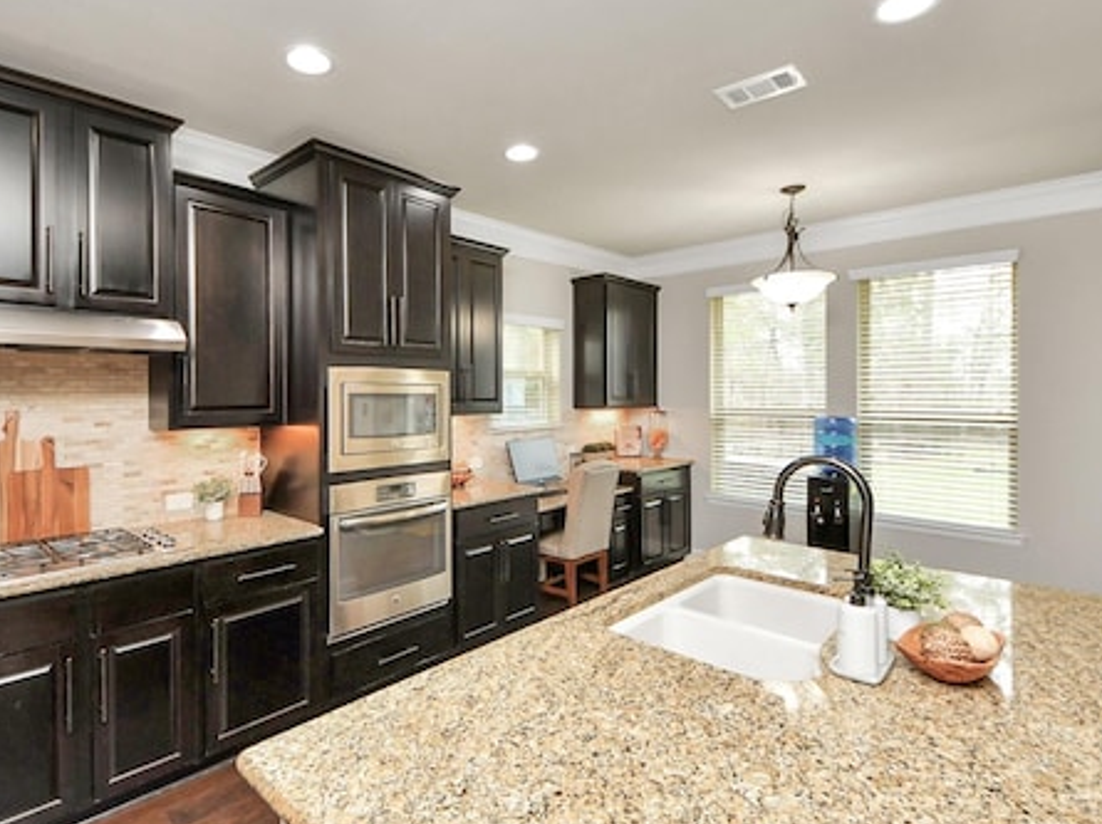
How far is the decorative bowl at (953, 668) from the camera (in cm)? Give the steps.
Edges: (895, 642), (994, 671)
True size: about 20.4 cm
Apparent size = sqrt((994 - 895)^2 + (671 - 642)^2) = 103 px
Focal length: about 630 px
Distance = focal length * true size / apparent size = 630 * 20.4 / 103 = 124.8 cm
